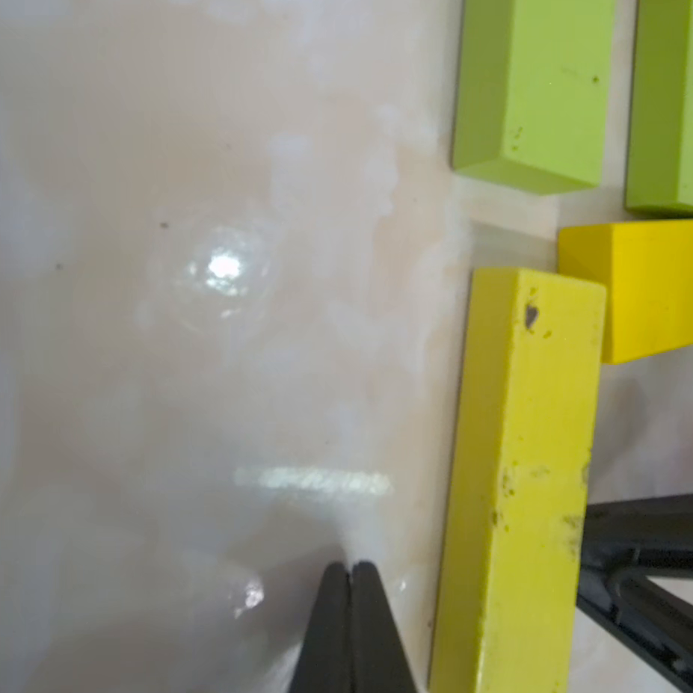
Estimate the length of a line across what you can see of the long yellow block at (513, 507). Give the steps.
Actual size ~ 2.9 cm
Edges: (447, 500), (584, 515)
Size in pixels = sqrt((584 - 447)**2 + (515 - 500)**2) = 138 px
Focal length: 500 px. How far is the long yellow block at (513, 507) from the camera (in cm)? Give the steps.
Depth = focal length * actual size / size in pixels = 500 * 2.9 / 138 = 10.5 cm
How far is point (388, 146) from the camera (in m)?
0.098
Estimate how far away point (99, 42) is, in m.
0.073
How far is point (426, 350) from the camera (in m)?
0.105
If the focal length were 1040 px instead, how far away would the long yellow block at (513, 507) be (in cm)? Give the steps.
Depth = focal length * actual size / size in pixels = 1040 * 2.9 / 138 = 21.9 cm
